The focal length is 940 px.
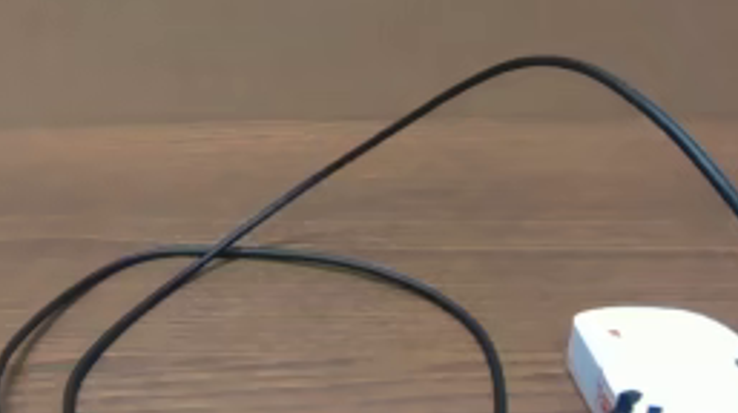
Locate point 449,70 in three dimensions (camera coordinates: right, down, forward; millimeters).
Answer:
(50, -91, 641)

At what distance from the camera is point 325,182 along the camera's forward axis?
56.3cm

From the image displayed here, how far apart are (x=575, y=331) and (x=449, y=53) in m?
0.276

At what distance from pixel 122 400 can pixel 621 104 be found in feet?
1.360

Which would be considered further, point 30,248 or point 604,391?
point 30,248

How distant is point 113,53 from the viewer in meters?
0.603

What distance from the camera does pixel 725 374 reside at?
0.331 meters

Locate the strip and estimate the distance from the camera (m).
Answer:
(713, 388), 0.328 m

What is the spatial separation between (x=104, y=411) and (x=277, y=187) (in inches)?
8.23

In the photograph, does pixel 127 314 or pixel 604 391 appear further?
pixel 127 314

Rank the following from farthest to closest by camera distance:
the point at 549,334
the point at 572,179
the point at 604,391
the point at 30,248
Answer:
the point at 572,179 > the point at 30,248 > the point at 549,334 > the point at 604,391

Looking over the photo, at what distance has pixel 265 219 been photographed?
517mm

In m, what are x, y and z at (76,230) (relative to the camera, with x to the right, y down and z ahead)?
(-0.160, 0.014, 0.495)

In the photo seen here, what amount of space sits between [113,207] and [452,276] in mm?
191

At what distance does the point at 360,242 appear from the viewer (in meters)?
0.501

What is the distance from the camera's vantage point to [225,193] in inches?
21.30

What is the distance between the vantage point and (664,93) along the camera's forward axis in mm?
668

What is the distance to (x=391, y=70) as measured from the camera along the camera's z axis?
2.083 feet
